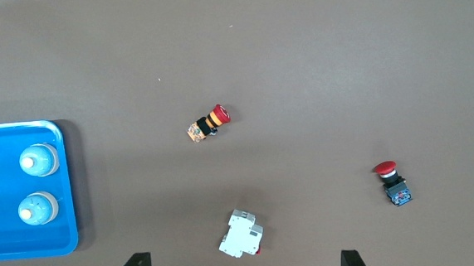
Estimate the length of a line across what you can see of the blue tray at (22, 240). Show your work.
True size ≈ 26.4 cm
Edge pixels: (39, 121), (39, 257)
Apparent size = 257 - 121 = 136 px
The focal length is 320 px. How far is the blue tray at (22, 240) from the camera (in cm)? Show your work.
Depth = focal length · true size / apparent size = 320 · 26.4 / 136 = 62.1 cm
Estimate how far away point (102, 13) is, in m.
0.595
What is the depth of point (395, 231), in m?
0.615
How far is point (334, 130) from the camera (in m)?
0.600
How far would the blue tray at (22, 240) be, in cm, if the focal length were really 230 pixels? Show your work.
Depth = focal length · true size / apparent size = 230 · 26.4 / 136 = 44.6 cm
